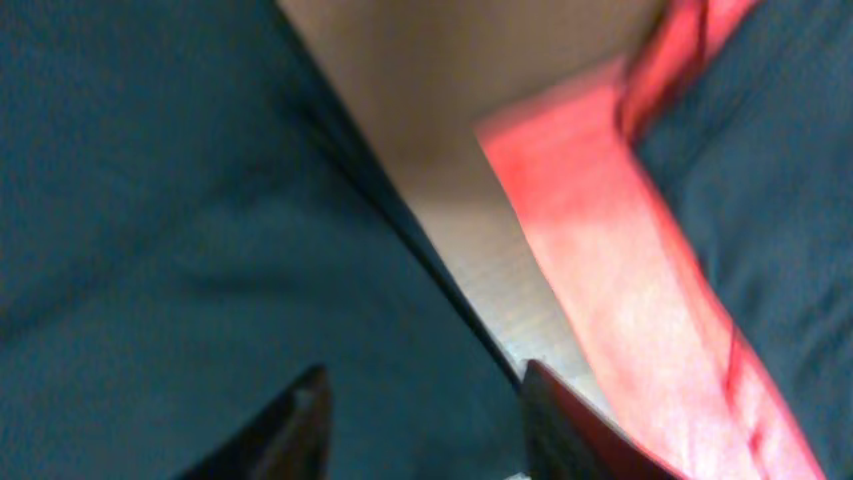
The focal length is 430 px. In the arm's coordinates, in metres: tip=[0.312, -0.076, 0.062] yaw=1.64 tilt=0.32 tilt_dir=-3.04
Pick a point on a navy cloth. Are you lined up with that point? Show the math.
Navy cloth: pixel (220, 262)
Where the gripper would land: (425, 306)
Gap right in the image ~ -0.080 m
Gap up in the image ~ 0.018 m
Image right, in the arm's axes = (cos(yaw), sin(yaw)) = (cos(1.64), sin(1.64)) = (-0.069, 0.998)
Image up, in the arm's axes = (-sin(yaw), cos(yaw)) = (-0.998, -0.069)
Move = gap right * image right + gap up * image up = -0.080 * (-0.069, 0.998) + 0.018 * (-0.998, -0.069) = (-0.012, -0.081) m
Goal = tip + move = (0.312, -0.076) + (-0.012, -0.081) = (0.300, -0.157) m
Length of the move = sqrt((-0.012)**2 + (-0.081)**2) = 0.082 m
Lined up (within 0.02 m)? 0.082 >= 0.02, so no
